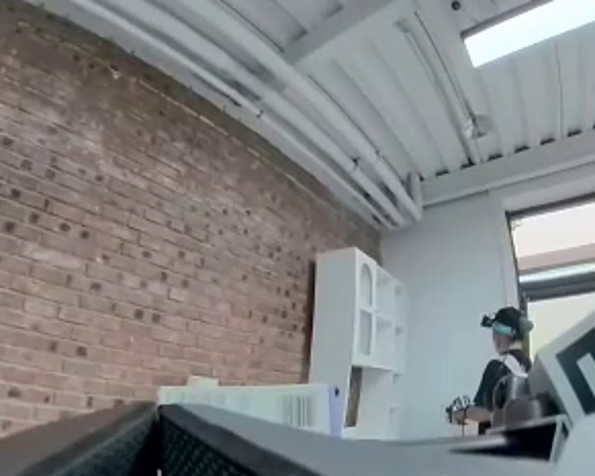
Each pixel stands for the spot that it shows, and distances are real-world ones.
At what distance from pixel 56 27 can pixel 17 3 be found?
0.729ft

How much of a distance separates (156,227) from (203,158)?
19.68 inches

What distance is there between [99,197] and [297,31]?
149.4cm

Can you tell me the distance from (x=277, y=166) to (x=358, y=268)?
81.2 cm

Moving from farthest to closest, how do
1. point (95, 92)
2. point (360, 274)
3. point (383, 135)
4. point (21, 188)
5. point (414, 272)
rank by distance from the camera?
point (414, 272)
point (383, 135)
point (360, 274)
point (95, 92)
point (21, 188)

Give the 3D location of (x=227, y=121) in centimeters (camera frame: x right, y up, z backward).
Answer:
(-36.7, 68.6, -173.8)

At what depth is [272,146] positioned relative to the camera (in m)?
2.06

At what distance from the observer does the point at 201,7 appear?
43.27 inches

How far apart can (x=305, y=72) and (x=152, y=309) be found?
1.53 m

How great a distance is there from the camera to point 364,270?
204.2 cm

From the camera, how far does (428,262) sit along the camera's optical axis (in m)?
3.01

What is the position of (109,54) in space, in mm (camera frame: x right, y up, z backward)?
(-792, 904, -1143)

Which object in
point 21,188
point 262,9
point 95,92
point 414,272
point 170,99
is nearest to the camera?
point 21,188

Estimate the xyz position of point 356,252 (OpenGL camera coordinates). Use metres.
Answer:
(0.350, -0.082, -1.937)

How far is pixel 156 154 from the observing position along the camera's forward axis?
1255 millimetres

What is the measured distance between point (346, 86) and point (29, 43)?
6.224 feet

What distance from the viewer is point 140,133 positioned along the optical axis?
3.941ft

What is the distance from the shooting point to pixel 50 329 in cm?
73.5

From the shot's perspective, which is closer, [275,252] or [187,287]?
[187,287]

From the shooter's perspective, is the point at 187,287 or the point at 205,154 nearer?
the point at 187,287

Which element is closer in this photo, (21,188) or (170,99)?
(21,188)

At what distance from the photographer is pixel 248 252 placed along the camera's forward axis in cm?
163.3

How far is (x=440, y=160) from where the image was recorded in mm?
2971
